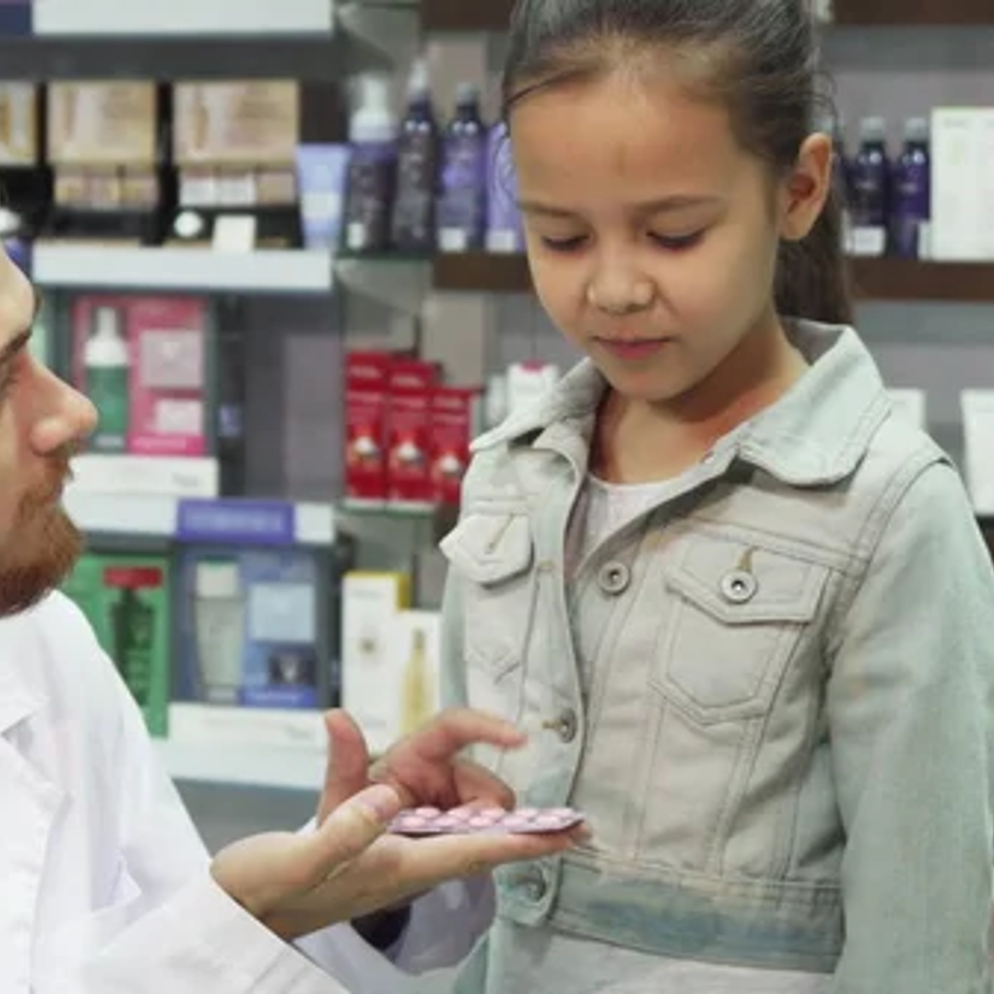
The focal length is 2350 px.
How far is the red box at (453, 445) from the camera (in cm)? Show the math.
Endpoints: (455, 386), (442, 506)
Real span: about 17.1 cm
Span in pixels = sqrt((455 - 442)^2 + (506 - 386)^2) = 121 px
Distance = focal length * real span / span in pixels = 2350 * 17.1 / 121 = 332.1 cm
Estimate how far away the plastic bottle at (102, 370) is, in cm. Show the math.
Endpoints: (101, 304), (111, 453)
Real span: about 22.0 cm
Span in pixels = sqrt((111 - 101)^2 + (453 - 304)^2) = 149 px
Distance = focal length * real span / span in pixels = 2350 * 22.0 / 149 = 347.0 cm
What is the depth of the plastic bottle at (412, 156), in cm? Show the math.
Endpoints: (421, 58), (412, 254)
Real span: about 27.7 cm
Span in pixels = sqrt((421 - 412)^2 + (254 - 58)^2) = 196 px
Distance = focal length * real span / span in pixels = 2350 * 27.7 / 196 = 332.1 cm
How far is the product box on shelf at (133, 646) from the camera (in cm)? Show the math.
Endpoints: (156, 555), (156, 735)
Real span: about 27.1 cm
Span in pixels = 735 - 555 = 180 px
Distance = focal length * real span / span in pixels = 2350 * 27.1 / 180 = 353.8 cm
